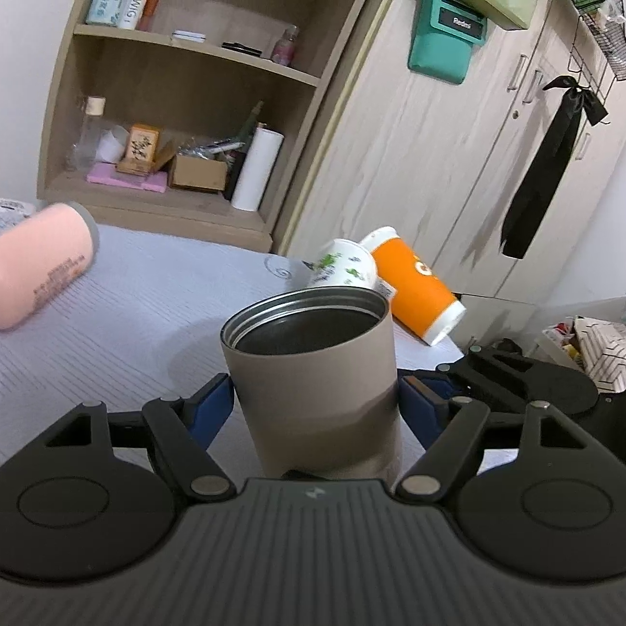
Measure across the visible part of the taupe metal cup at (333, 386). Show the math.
Physical span ~ 6.3 cm
Edges: (236, 393), (397, 382)
Span in pixels = sqrt((397 - 236)**2 + (393 - 382)**2) = 161 px
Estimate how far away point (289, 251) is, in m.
0.708
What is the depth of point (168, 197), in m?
0.668
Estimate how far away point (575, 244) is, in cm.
109.8
